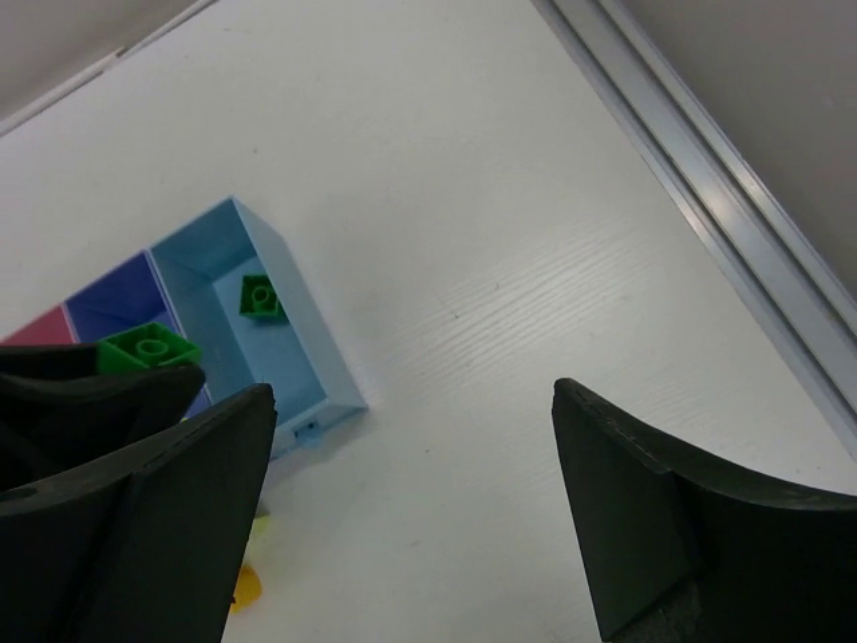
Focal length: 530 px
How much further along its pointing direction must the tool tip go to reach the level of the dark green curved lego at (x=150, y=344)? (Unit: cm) Estimated 7.3 cm.
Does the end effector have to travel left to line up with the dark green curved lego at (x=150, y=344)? yes
